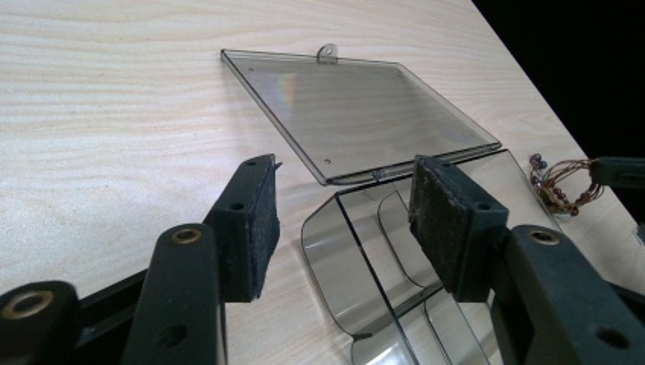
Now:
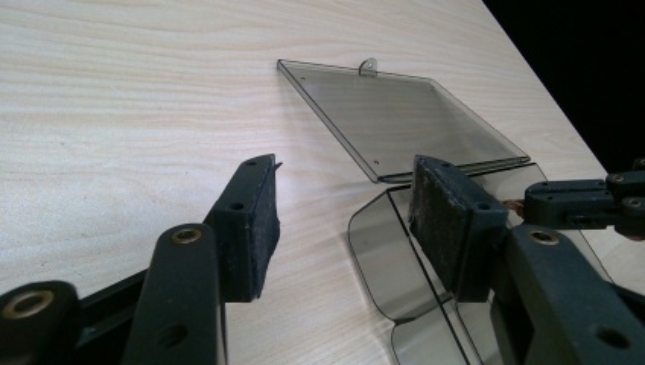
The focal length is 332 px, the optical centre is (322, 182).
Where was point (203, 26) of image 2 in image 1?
[130, 15]
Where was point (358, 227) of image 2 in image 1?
[310, 233]
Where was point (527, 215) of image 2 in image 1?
hidden
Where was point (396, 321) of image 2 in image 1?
[354, 336]
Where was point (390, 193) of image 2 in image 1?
[339, 197]
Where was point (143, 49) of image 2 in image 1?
[53, 44]
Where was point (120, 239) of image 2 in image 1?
[17, 272]
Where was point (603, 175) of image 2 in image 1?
[579, 156]
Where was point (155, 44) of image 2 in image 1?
[69, 38]
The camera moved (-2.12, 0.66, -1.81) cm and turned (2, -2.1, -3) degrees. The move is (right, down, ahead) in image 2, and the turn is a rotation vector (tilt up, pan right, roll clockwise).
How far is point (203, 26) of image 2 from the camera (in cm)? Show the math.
Same point in image 1: (130, 15)
Lens distortion: small
With the camera's turn undone = (130, 15) rotated by (-2, 2.1, 3) degrees = (157, 23)
Shift in x = 157 - 203 = -46 px
Pixels from centre = 157 - 322 = -165 px
Depth = (focal length * move right - pixels from centre * move ahead) / shift = (332 * (-2.12) - (-165) * (-1.81)) / (-46) = (-703.84 - 298.65) / (-46) = -1002.49 / (-46) = 21.8 cm
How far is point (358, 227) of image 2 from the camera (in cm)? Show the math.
Same point in image 1: (310, 233)
Lens distortion: small
With the camera's turn undone = (310, 233) rotated by (-2, 2.1, 3) degrees = (319, 244)
Shift in x = 319 - 358 = -39 px
Pixels from centre = 319 - 322 = -3 px
Depth = (focal length * move right - pixels from centre * move ahead) / shift = (332 * (-2.12) - (-3) * (-1.81)) / (-39) = (-703.84 - 5.43) / (-39) = -709.27 / (-39) = 18.2 cm
